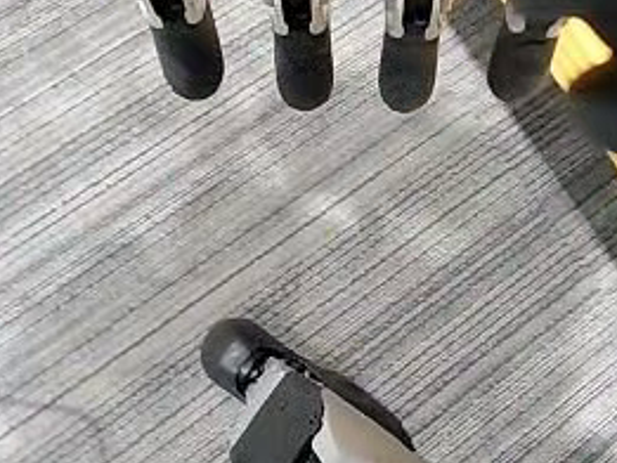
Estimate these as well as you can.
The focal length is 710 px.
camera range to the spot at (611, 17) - 2 in
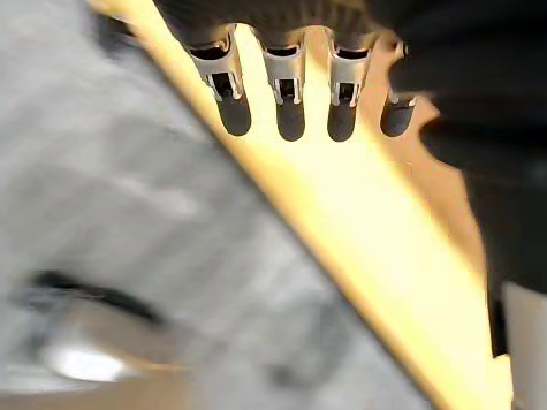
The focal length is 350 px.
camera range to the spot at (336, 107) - 6 in
